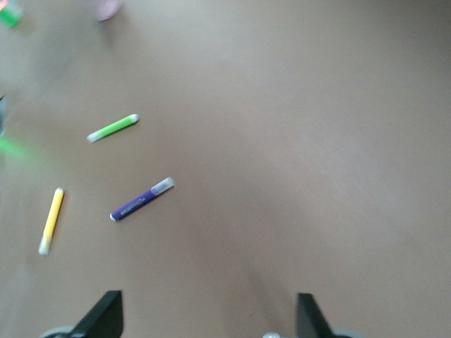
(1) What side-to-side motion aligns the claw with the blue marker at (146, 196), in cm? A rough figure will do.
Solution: Best guess: 13cm left.
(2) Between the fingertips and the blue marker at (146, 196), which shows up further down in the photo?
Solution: The fingertips are further down in the photo.
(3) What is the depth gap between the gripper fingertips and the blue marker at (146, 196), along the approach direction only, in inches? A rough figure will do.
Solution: 13in in the pointing direction.
